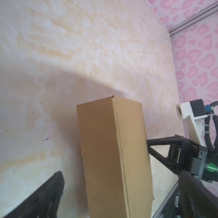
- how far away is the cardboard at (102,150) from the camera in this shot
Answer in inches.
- 5 inches
